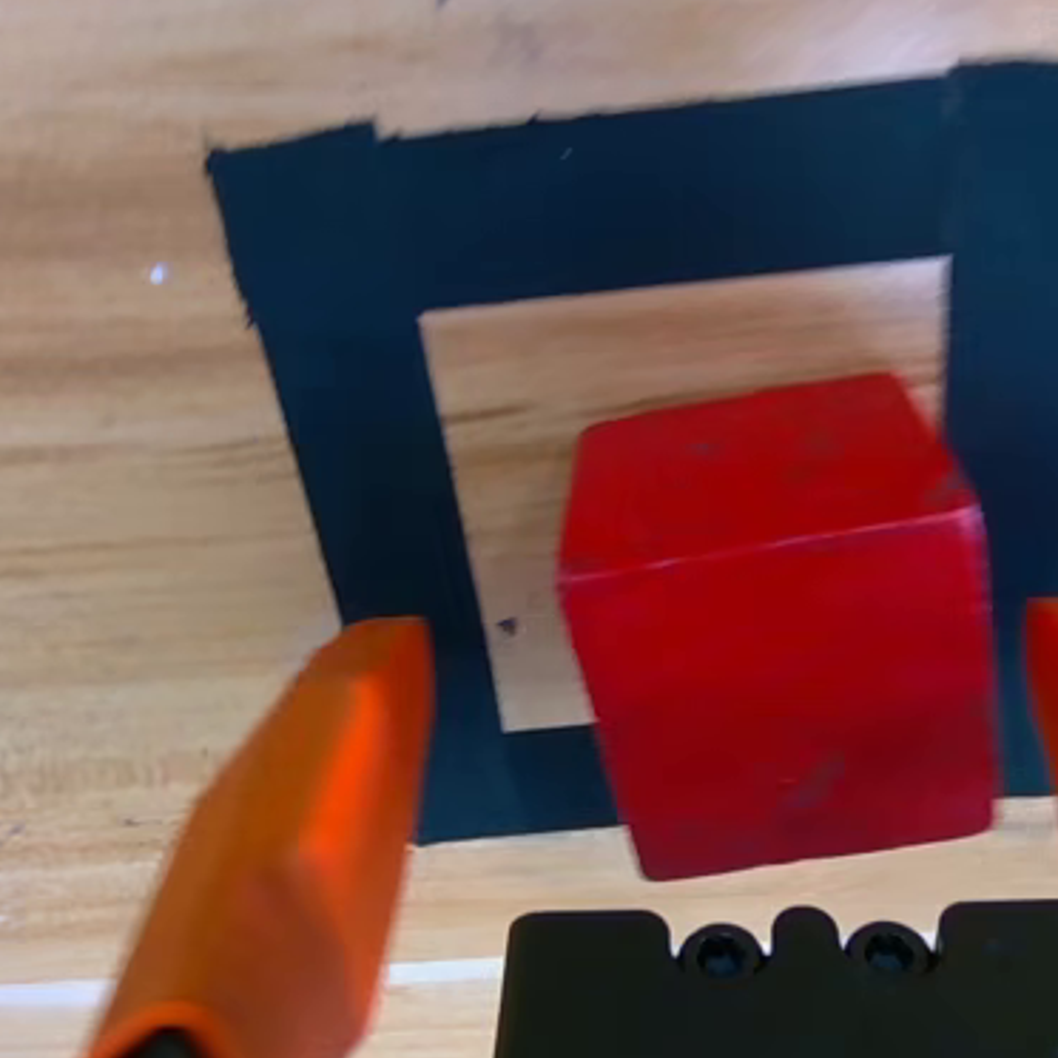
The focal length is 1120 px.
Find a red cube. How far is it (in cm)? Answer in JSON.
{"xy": [772, 550], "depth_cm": 10.1}
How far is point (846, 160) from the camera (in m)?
0.124
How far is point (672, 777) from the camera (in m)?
0.112
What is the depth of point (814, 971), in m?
0.076
